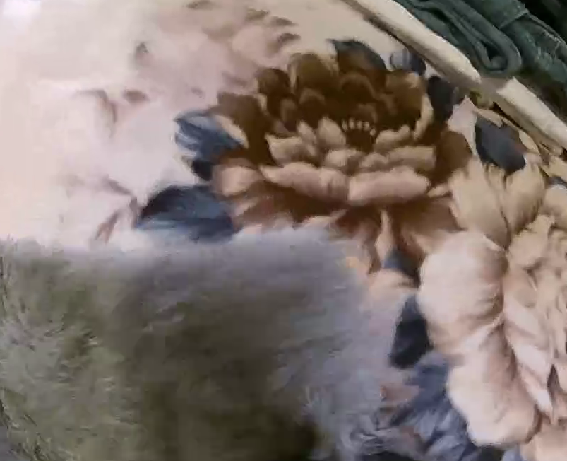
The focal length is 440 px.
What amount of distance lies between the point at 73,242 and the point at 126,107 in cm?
7.8

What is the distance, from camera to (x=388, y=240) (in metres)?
0.221

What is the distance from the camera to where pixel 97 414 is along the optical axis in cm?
14.7

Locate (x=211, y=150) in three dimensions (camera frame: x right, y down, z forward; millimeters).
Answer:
(-37, -42, 217)

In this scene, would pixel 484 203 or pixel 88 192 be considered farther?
pixel 484 203

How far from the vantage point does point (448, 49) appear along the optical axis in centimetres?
26.0

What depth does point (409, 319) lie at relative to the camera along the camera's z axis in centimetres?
20.9

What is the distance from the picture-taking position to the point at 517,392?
20.7 cm

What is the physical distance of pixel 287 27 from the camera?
0.836 feet

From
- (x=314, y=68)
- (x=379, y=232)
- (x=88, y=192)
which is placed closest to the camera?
(x=88, y=192)

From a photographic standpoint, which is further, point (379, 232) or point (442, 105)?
point (442, 105)

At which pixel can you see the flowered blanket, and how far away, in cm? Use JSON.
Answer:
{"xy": [349, 138], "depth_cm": 23.6}

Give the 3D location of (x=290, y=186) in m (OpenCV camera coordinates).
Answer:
(0.003, -0.023, 0.220)

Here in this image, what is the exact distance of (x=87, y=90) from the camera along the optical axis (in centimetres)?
21.6

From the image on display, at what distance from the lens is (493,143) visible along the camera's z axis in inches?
10.33

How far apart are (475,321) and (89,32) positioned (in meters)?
0.287

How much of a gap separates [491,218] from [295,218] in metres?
0.123

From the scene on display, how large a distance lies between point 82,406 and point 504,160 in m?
0.279
